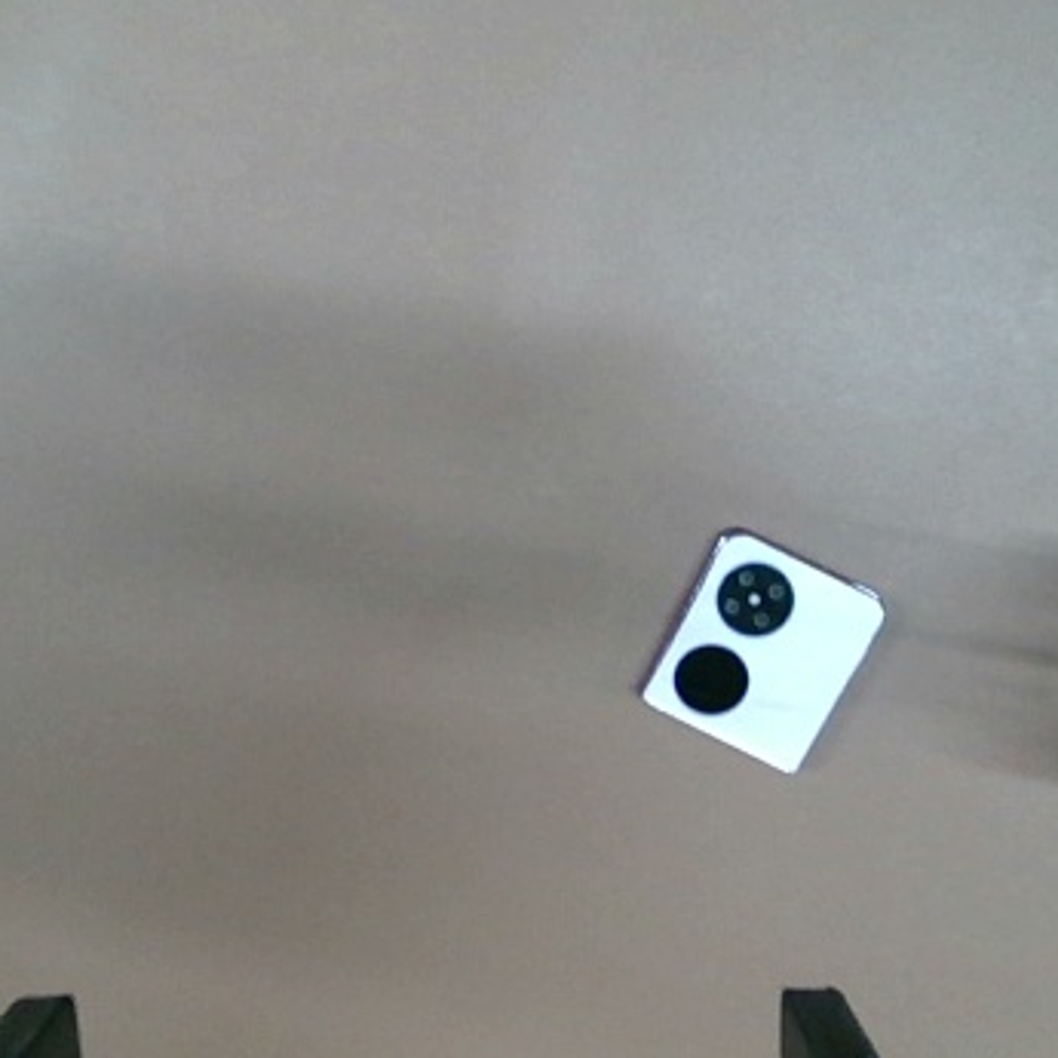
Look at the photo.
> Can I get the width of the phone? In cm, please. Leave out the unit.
7.6
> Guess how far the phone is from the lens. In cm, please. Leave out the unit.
51.2
